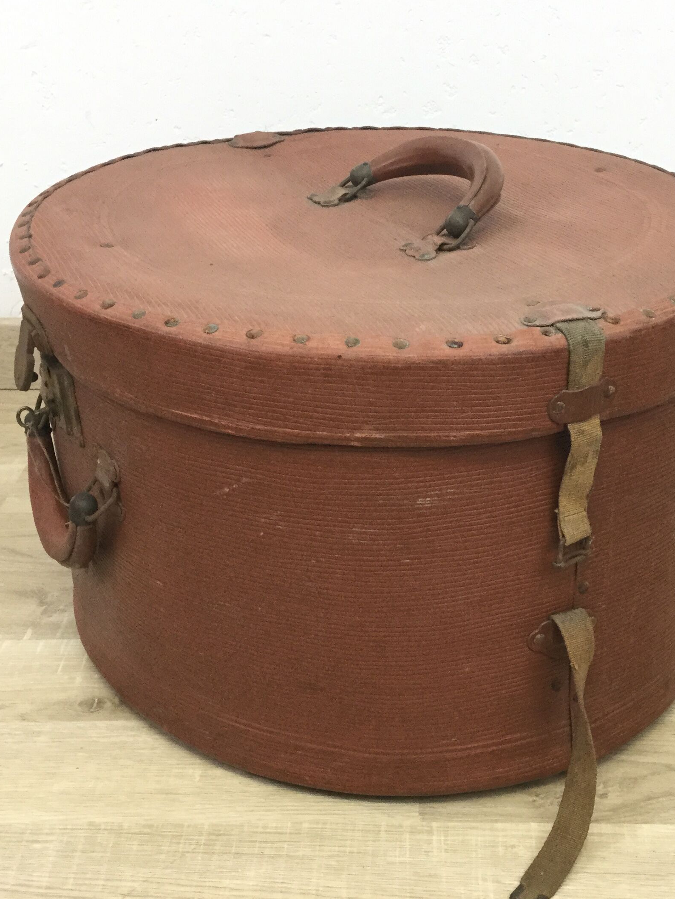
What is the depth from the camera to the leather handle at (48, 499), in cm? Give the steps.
Edge pixels: (38, 398), (65, 566)
Physical size parallel to the image plane ≈ 11.2 cm
Size in the image = √((65 − 38)² + (566 − 398)²) = 170 px
Focal length ≈ 1240 px
Distance from the camera = focal length × physical size / size in the image = 1240 × 11.2 / 170 = 81.7 cm
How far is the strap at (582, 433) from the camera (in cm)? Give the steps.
Edge pixels: (579, 319), (582, 540)
Physical size parallel to the image plane ≈ 12.2 cm
Size in the image = √((582 − 579)² + (540 − 319)²) = 221 px
Distance from the camera = focal length × physical size / size in the image = 1240 × 12.2 / 221 = 68.5 cm
